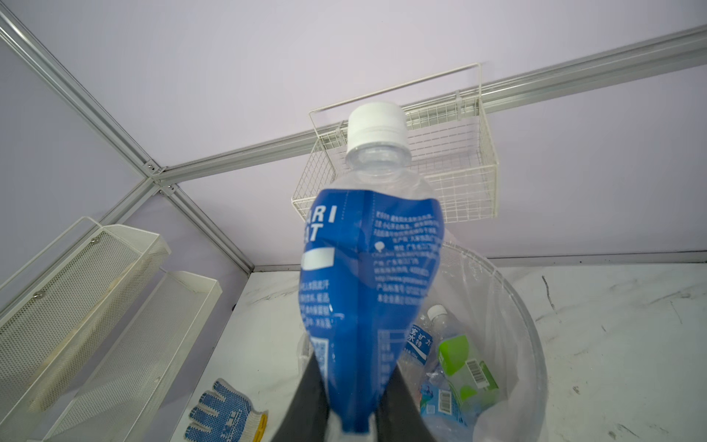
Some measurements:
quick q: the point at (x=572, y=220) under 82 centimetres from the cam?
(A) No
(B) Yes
B
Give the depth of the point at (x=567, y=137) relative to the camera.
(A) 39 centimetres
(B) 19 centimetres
A
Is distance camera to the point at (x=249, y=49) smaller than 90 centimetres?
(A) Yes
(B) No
A
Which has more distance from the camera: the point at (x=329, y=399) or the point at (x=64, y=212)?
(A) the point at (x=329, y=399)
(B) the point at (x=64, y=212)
B
